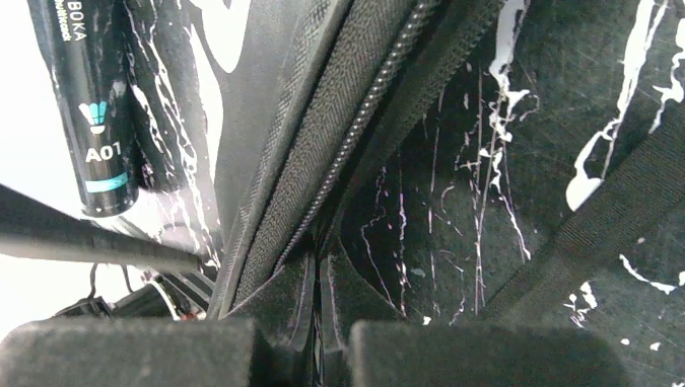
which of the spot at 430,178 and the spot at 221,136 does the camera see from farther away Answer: the spot at 221,136
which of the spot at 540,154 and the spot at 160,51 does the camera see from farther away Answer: the spot at 160,51
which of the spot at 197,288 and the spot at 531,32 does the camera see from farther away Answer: the spot at 197,288
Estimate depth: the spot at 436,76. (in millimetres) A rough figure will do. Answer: roughly 98 millimeters
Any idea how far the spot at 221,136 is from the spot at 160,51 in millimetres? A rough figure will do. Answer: roughly 82 millimeters
